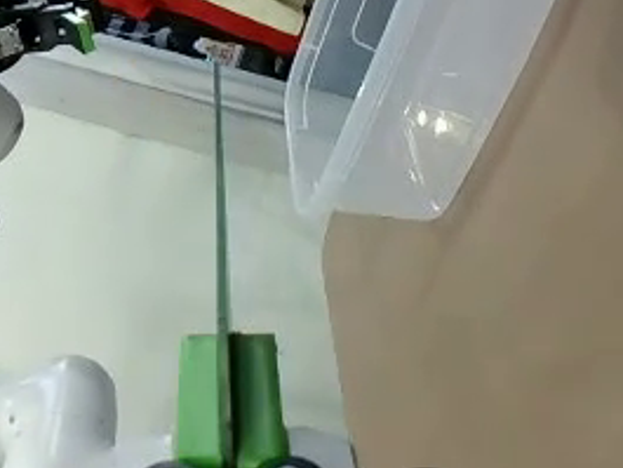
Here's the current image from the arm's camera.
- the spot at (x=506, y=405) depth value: 45.9 cm
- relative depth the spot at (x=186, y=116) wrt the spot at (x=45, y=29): 141.4 cm
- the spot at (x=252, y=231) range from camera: 199.1 cm
